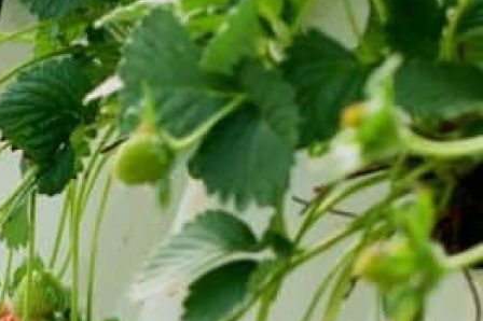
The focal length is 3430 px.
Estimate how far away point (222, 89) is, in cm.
117.2
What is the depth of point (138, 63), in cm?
117.2
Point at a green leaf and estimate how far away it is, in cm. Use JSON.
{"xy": [251, 143], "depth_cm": 116.7}
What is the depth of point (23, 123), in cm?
133.8
